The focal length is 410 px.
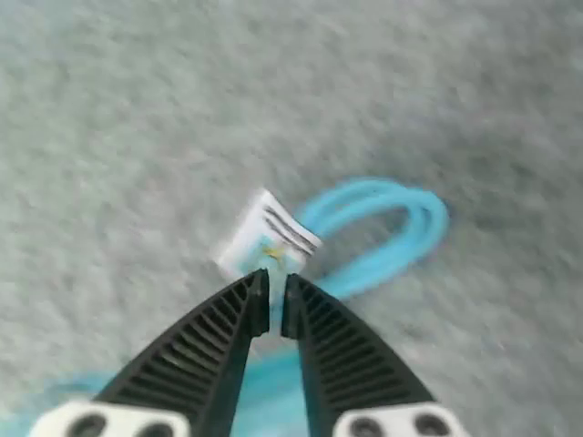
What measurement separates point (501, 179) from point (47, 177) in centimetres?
20.8

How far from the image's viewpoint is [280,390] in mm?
174

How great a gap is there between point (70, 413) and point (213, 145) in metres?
0.132

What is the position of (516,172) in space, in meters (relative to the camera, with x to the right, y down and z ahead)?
(0.082, -0.018, 0.155)

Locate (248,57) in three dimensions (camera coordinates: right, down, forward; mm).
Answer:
(-23, -73, 186)

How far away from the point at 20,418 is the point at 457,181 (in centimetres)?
23.4

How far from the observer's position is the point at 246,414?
0.581 ft

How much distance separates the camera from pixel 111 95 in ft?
0.658

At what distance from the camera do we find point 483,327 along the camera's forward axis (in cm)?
15.6

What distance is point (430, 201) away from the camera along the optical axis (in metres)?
0.161

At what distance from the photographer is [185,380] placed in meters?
0.089

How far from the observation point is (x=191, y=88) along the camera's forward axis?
191 mm

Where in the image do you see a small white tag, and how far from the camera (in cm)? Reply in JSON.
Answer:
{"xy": [266, 238], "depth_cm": 17.7}

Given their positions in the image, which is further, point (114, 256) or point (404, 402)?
point (114, 256)

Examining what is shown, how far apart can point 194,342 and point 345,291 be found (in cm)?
8.1

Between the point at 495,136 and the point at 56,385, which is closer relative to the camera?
the point at 495,136

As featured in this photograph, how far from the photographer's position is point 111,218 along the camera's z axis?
0.642ft

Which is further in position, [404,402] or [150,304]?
[150,304]
